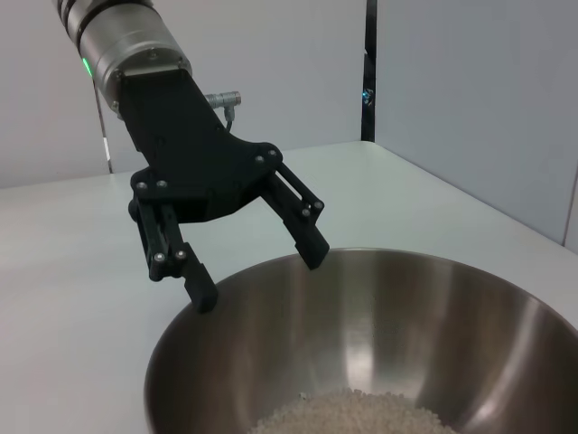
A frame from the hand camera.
Prompt: Which is at a greater distance from the camera, the spot at pixel (229, 78) or the bowl at (406, 316)?
Response: the spot at pixel (229, 78)

Prompt: How far is the bowl at (406, 316) away from the spot at pixel (372, 146) (meters)?
Response: 0.562 metres

Prompt: So how far away from us is the spot at pixel (372, 146) in this picture (meters)?
Response: 0.892 metres

Prompt: How far is the spot at pixel (358, 326) located from the spot at pixel (362, 47) (meters)?
Response: 0.598 metres

Prompt: Tell me the distance from the viewpoint to the spot at pixel (170, 245). (in meters)
Response: 0.269 metres

Prompt: The spot at pixel (362, 47) or the spot at pixel (358, 326), which one's closer?
Response: the spot at pixel (358, 326)

Prompt: Depth estimate for the spot at pixel (172, 185), please. (in meters)
Response: 0.286 metres

Prompt: How far does the camera sit from the spot at pixel (517, 59) (meters)?
Response: 0.579 metres

